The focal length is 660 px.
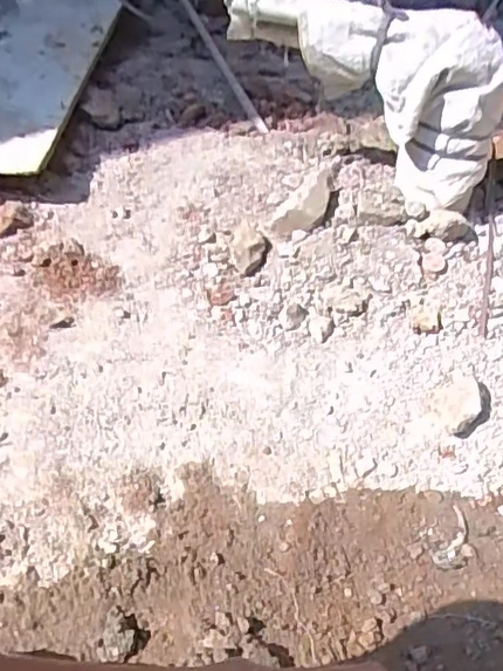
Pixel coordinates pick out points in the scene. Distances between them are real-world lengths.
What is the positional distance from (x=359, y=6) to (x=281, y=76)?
38.7 centimetres

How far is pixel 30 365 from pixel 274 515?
0.351 metres

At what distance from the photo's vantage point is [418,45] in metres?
0.861

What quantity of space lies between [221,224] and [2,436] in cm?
42.6

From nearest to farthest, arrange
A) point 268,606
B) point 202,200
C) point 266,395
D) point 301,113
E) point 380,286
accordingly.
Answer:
point 268,606
point 266,395
point 380,286
point 202,200
point 301,113

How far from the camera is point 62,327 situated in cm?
87.7

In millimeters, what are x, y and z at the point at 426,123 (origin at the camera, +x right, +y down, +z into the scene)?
(226, -265, 882)

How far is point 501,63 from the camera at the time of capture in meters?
0.866

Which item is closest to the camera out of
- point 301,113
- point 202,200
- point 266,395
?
point 266,395

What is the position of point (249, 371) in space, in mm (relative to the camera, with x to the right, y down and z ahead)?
(-1, 47, 825)

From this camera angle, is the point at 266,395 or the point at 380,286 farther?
the point at 380,286

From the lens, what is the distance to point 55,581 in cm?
65.7

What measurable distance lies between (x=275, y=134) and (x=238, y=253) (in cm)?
29.5

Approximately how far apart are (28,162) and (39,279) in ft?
0.513

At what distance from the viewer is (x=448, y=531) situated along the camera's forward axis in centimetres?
71.6

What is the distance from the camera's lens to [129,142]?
110.2 centimetres

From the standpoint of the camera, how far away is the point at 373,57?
0.887 metres

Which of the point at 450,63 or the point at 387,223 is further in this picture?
the point at 387,223

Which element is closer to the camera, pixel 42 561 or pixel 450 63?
pixel 42 561

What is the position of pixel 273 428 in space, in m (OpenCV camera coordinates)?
(0.026, 0.111, 0.781)

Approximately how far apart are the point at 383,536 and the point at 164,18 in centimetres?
106.3

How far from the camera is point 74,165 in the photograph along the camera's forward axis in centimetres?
104.8

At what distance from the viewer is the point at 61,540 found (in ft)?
2.256
